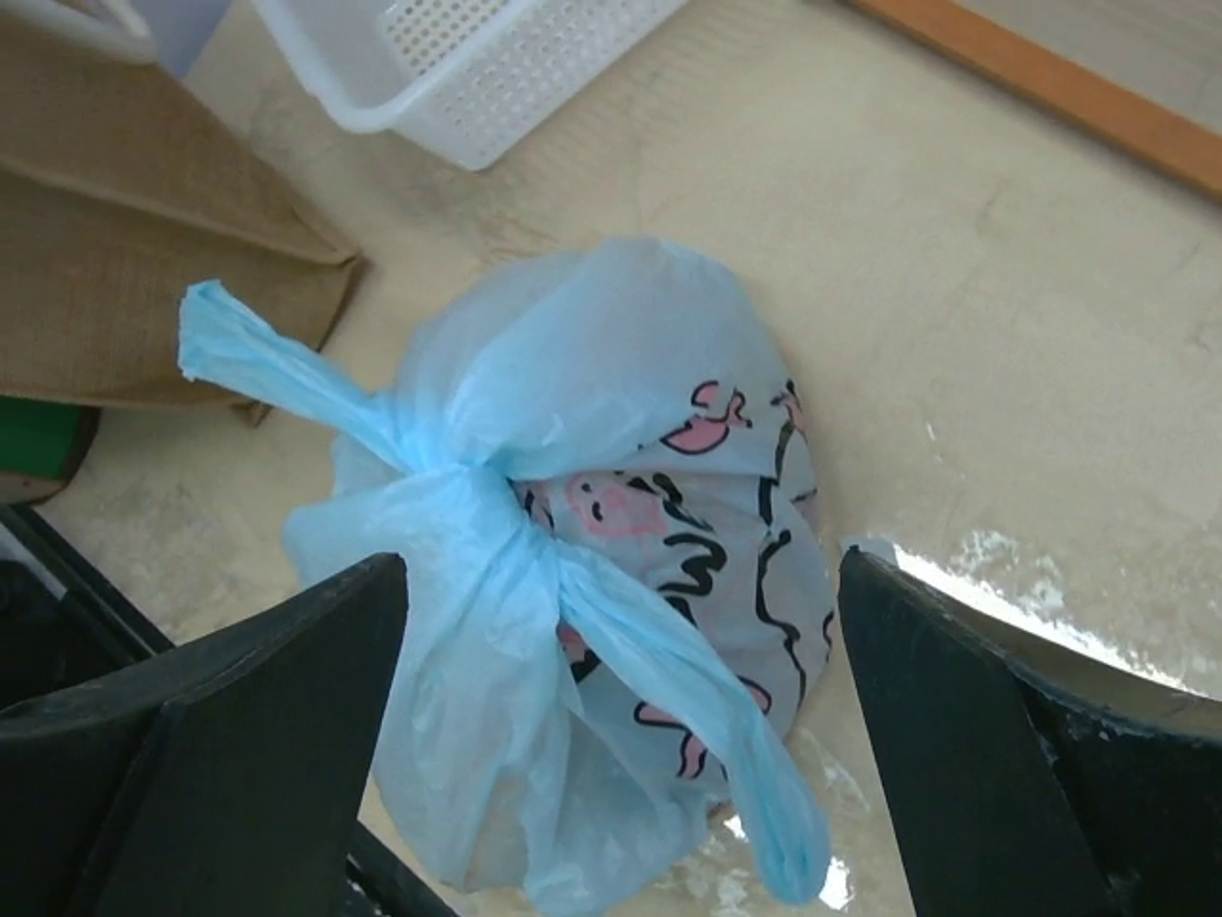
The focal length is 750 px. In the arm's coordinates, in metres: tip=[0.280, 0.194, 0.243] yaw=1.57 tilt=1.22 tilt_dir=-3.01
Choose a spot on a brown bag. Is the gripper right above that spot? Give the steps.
Brown bag: at (134, 201)
Going straight down, the gripper lands at: (758, 633)
Offset right in the picture: about -0.304 m
Offset up in the picture: about 0.226 m
Picture right, in the arm's axes = (cos(yaw), sin(yaw)) = (cos(1.57), sin(1.57)) = (0.001, 1.000)
Picture up, in the arm's axes = (-sin(yaw), cos(yaw)) = (-1.000, 0.001)
Move = offset right * picture right + offset up * picture up = -0.304 * (0.001, 1.000) + 0.226 * (-1.000, 0.001) = (-0.226, -0.304) m
New position = tip + move = (0.280, 0.194) + (-0.226, -0.304) = (0.054, -0.110) m
Length of the move = sqrt((-0.226)^2 + (-0.304)^2) = 0.379 m
Lined up (within 0.02 m)? 0.379 >= 0.02, so no
